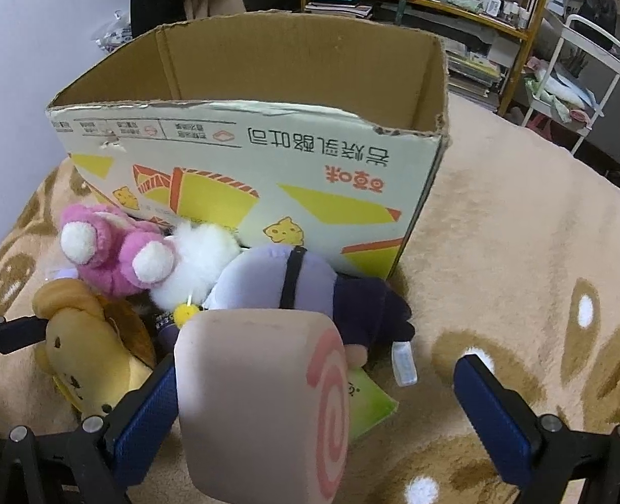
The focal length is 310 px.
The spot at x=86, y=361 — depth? The distance from the camera to the spot at x=86, y=361 comes out to 13.3 cm.
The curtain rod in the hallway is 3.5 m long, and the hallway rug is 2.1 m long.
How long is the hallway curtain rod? The hallway curtain rod is 3.5 m long.
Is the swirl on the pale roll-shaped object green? No, the swirl is pink.
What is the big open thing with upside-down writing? It is a cardboard box.
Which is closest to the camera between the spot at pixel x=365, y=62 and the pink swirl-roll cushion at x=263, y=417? From the camera's viewpoint, the closer of the spot at pixel x=365, y=62 and the pink swirl-roll cushion at x=263, y=417 is the pink swirl-roll cushion at x=263, y=417.
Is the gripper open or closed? It is open.
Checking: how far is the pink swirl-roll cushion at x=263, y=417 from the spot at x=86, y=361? distance from the pink swirl-roll cushion at x=263, y=417 to the spot at x=86, y=361 is roughly 12.3 cm
